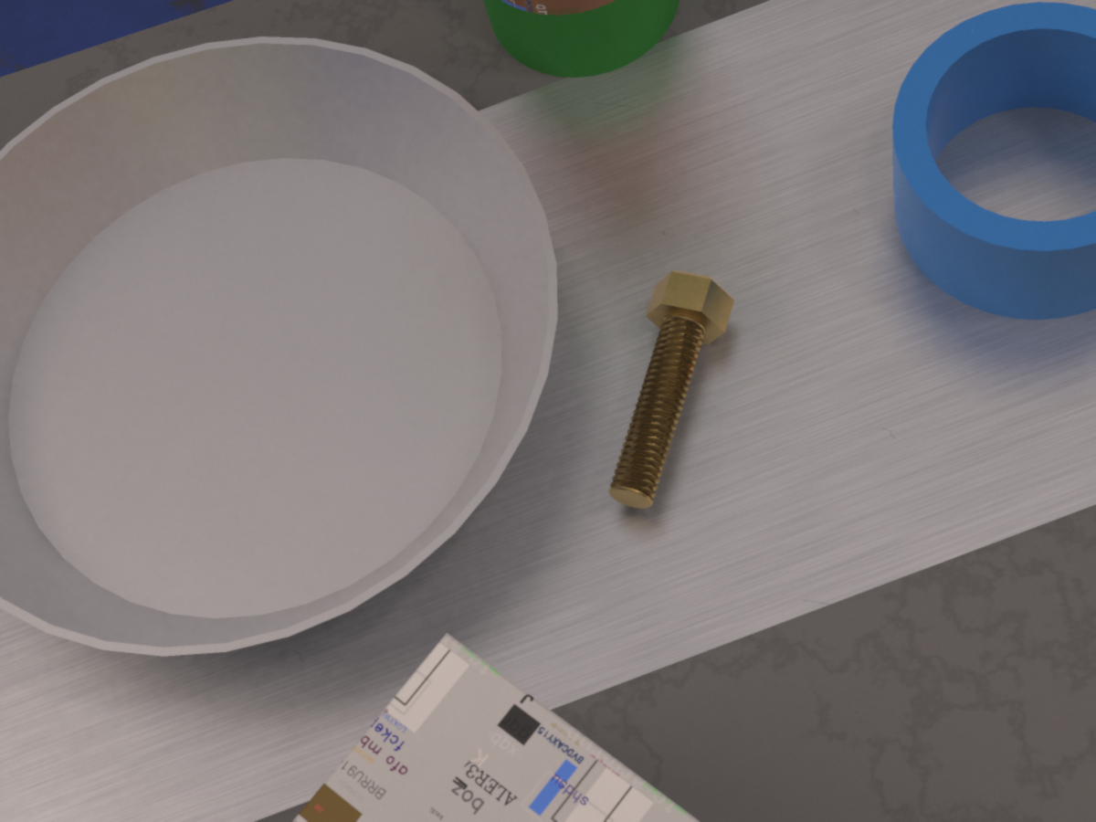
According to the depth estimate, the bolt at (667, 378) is 67.3 centimeters from the camera.
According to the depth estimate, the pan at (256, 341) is 72.5 centimeters from the camera.
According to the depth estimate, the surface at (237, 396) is 71.6 centimeters from the camera.
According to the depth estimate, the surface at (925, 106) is 66.8 centimeters from the camera.
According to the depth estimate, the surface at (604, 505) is 67.8 centimeters from the camera.
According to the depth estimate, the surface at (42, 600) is 66.1 centimeters from the camera.
